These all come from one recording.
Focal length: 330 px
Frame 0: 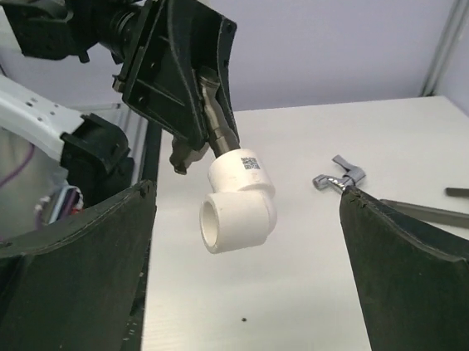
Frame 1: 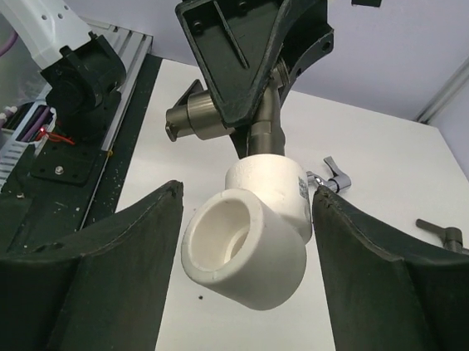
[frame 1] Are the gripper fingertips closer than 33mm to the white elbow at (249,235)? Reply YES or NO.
NO.
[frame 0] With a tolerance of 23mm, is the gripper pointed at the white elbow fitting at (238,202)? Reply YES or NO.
NO.
